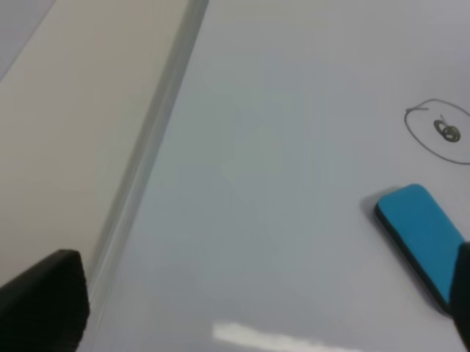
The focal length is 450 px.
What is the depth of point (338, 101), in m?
0.45
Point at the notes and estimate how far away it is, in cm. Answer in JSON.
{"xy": [443, 130], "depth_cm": 44.3}
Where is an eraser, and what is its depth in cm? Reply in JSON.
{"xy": [422, 238], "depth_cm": 36.0}
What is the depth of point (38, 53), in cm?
45.0
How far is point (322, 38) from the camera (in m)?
0.50
